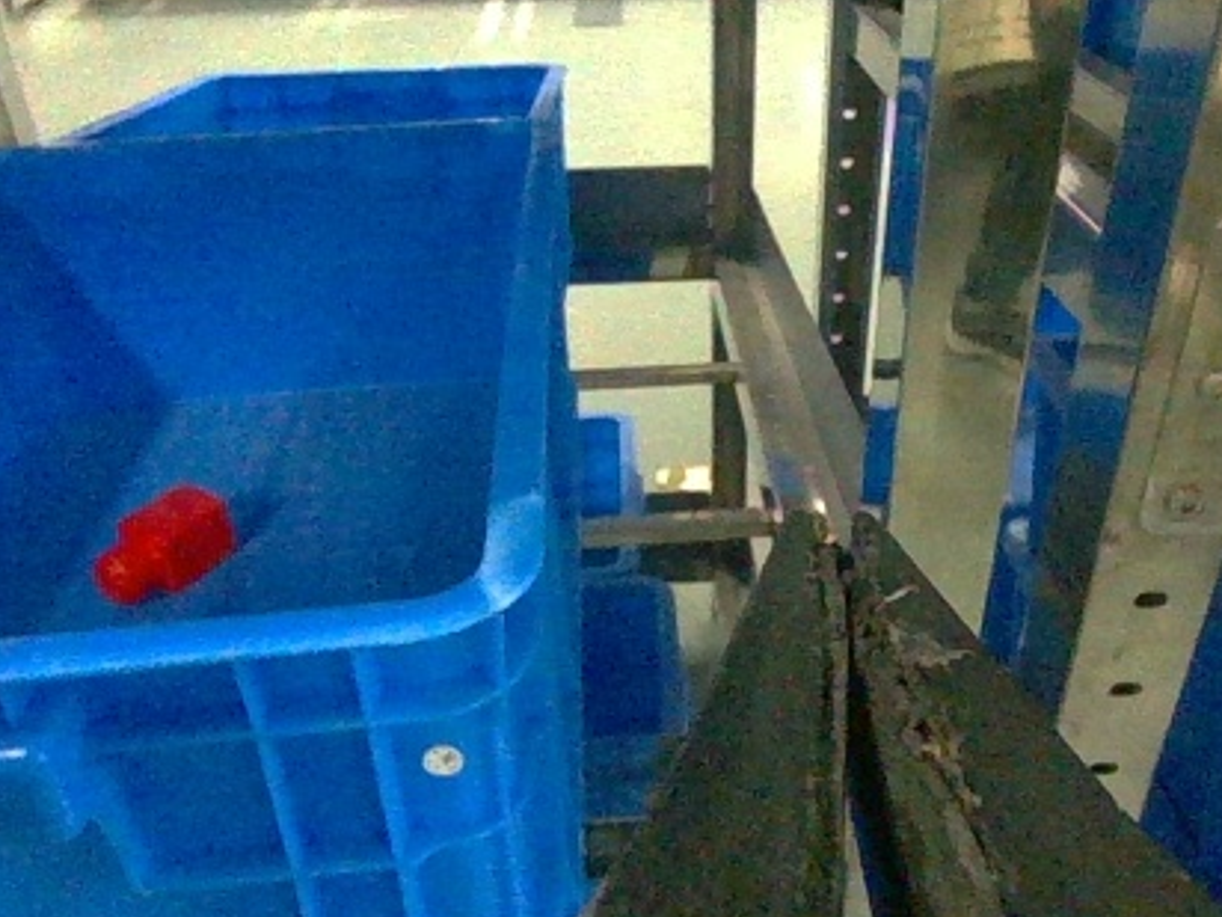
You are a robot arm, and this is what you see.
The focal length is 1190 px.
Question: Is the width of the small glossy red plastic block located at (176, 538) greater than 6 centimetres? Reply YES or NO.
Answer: NO

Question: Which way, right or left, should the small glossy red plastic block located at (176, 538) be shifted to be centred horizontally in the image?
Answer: right

